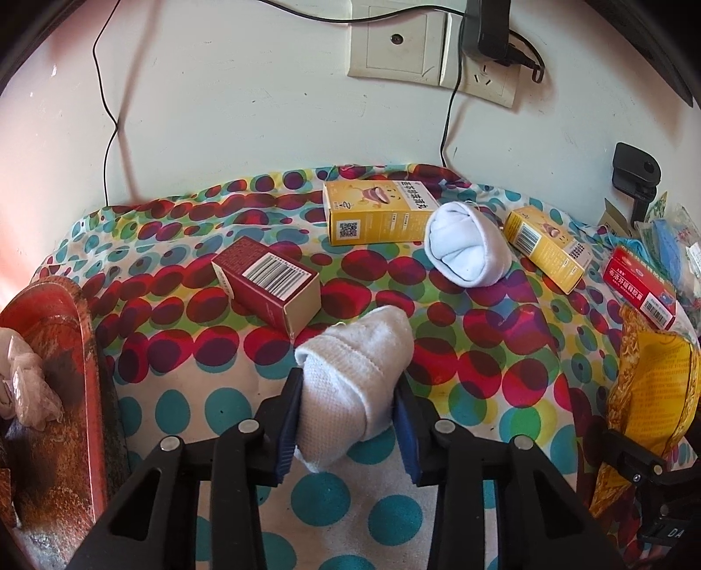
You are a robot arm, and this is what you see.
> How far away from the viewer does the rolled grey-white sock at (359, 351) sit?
0.107 m.
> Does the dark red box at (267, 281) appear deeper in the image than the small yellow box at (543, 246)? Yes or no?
No.
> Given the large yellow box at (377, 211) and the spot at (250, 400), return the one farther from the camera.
The large yellow box at (377, 211).
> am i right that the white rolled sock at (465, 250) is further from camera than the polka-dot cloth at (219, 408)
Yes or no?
Yes.
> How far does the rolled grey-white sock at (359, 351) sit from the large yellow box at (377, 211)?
0.111 m.
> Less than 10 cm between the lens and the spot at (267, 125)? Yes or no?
No.
